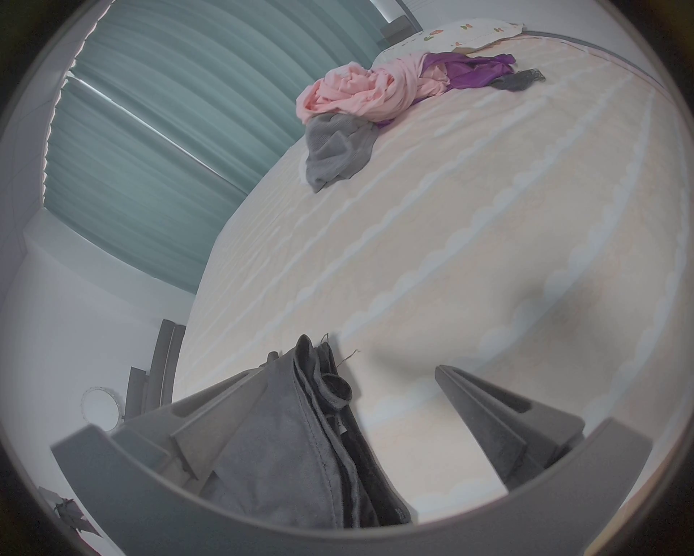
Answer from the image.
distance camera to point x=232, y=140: 104 cm
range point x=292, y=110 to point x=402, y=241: 148 cm
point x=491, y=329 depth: 10 cm
